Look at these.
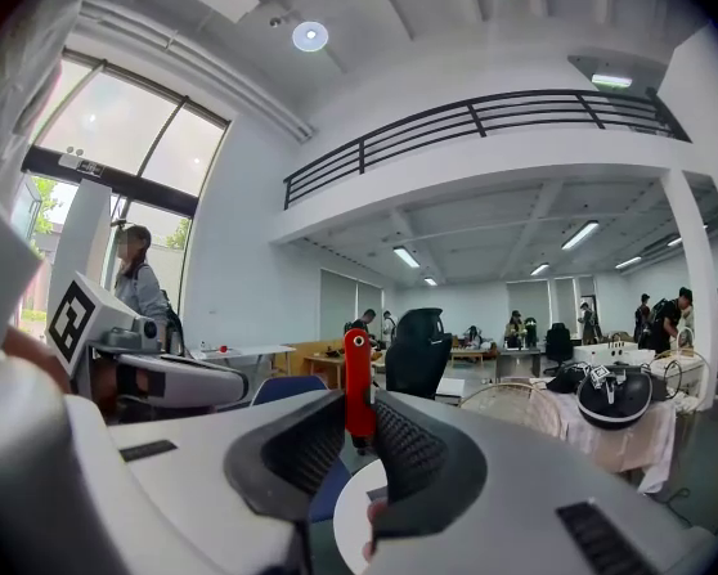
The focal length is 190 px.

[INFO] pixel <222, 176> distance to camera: 2.35 metres
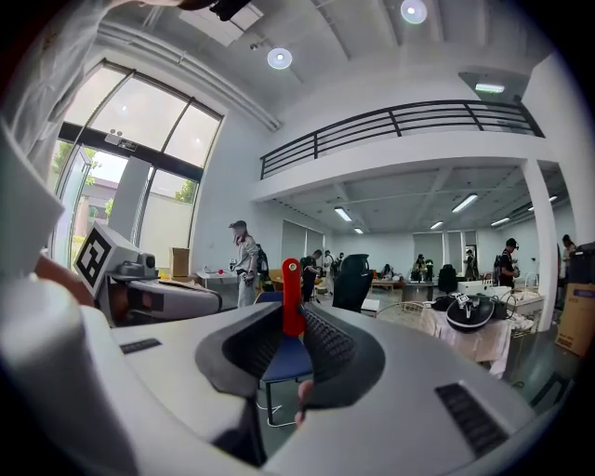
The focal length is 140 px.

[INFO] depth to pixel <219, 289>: 2.38 metres
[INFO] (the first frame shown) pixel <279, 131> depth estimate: 3.25 metres
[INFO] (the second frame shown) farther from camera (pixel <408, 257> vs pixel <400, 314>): Pixel <408, 257>
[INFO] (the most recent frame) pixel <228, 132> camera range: 2.72 metres
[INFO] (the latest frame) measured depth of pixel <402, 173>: 2.08 metres
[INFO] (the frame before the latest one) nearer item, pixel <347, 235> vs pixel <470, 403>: Pixel <470, 403>
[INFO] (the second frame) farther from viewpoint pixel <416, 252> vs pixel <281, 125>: Pixel <416, 252>
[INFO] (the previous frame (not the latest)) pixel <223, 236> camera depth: 2.38 metres
